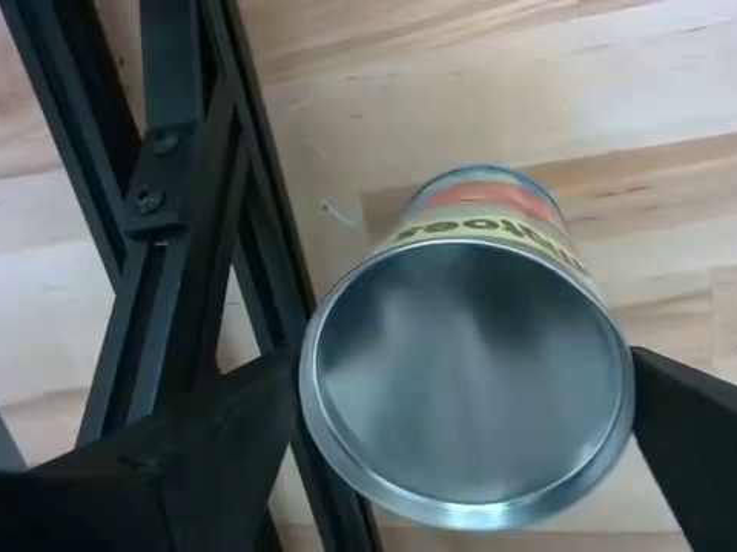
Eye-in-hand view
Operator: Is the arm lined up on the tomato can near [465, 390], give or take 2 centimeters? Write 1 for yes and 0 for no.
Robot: 1
